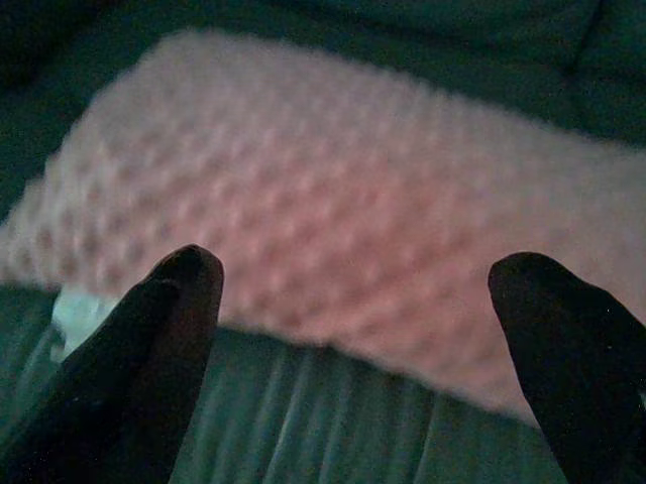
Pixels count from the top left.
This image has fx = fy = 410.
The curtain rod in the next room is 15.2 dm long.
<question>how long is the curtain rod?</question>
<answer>The curtain rod is 15.2 dm long.</answer>
<question>Relative to the camera, is the pillow at (354, 201) farther off than the spot at pixel (345, 418)?</question>
<answer>nope</answer>
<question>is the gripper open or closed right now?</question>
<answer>open</answer>
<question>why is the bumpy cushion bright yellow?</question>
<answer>it's not yellow, it's pink</answer>
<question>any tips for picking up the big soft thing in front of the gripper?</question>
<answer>pinch an edge or corner and lift slowly</answer>
<question>ok so the spot at pixel (314, 224) and the spot at pixel (348, 458), which one is further away from the camera in this shot</question>
<answer>the spot at pixel (348, 458)</answer>
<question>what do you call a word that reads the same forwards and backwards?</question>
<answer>It's called a palindrome.</answer>
